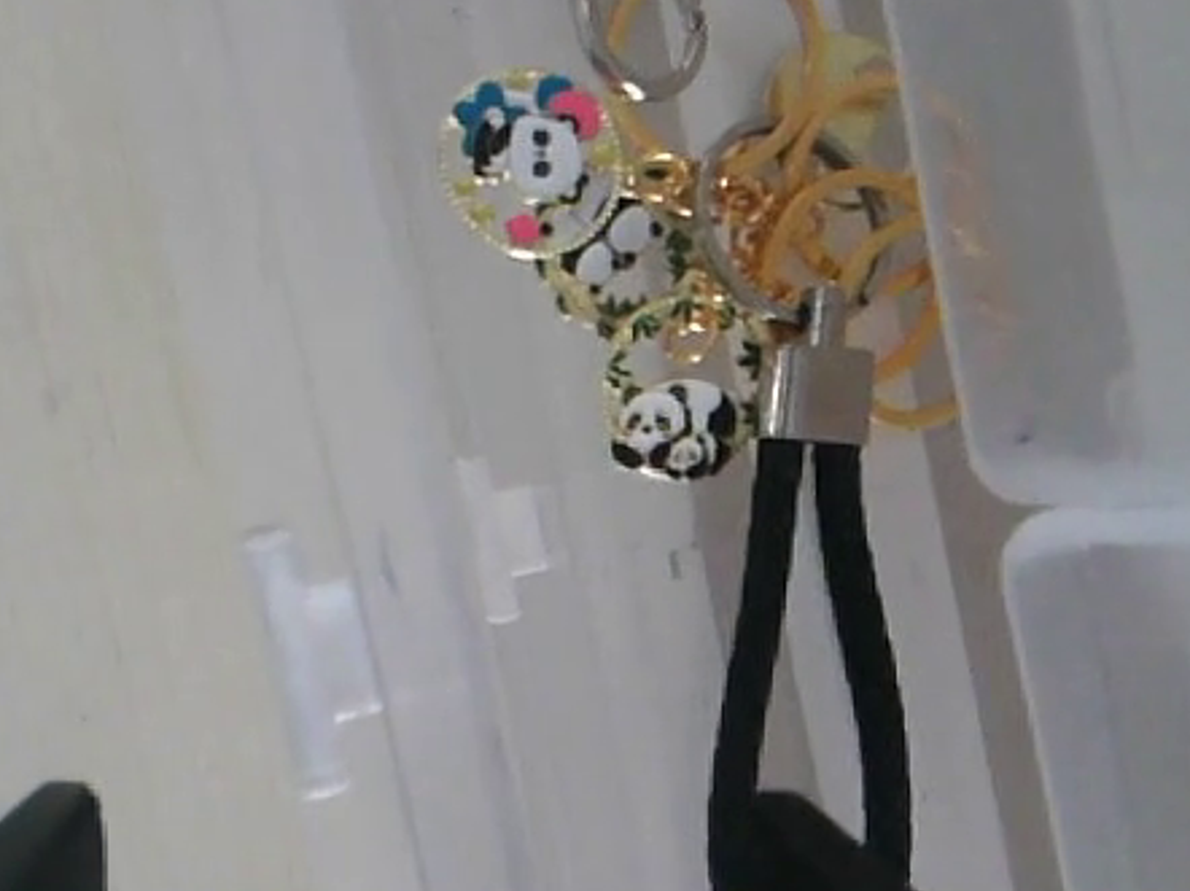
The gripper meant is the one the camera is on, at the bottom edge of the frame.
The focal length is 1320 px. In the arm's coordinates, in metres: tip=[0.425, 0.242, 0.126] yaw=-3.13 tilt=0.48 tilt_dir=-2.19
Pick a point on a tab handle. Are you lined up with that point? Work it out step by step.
Tab handle: pixel (302, 663)
Where the gripper would land: (228, 713)
Offset right in the image ~ 0.014 m
Offset up in the image ~ 0.010 m
Image right, in the arm's axes = (cos(yaw), sin(yaw)) = (cos(-3.13), sin(-3.13)) = (-1.000, -0.012)
Image up, in the arm's axes = (-sin(yaw), cos(yaw)) = (0.012, -1.000)
Move = offset right * image right + offset up * image up = 0.014 * (-1.000, -0.012) + 0.010 * (0.012, -1.000) = (-0.014, -0.010) m
Goal = tip + move = (0.425, 0.242) + (-0.014, -0.010) = (0.411, 0.232) m
Length of the move = sqrt((-0.014)**2 + (-0.010)**2) = 0.017 m
Lined up (within 0.02 m)? 0.017 < 0.02, so yes
